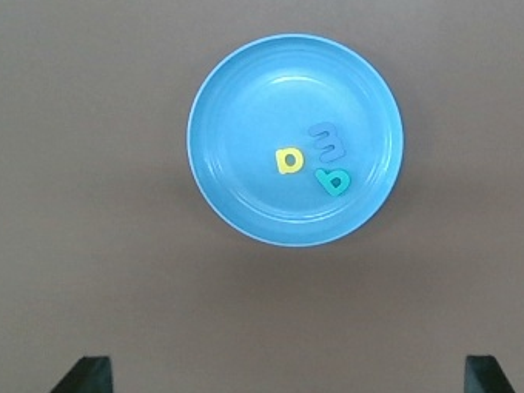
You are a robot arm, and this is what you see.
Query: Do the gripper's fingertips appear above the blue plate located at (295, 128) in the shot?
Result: No.
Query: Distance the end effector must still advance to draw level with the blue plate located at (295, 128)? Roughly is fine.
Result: Roughly 40 centimetres.
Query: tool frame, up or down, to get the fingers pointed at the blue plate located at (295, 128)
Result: Up.
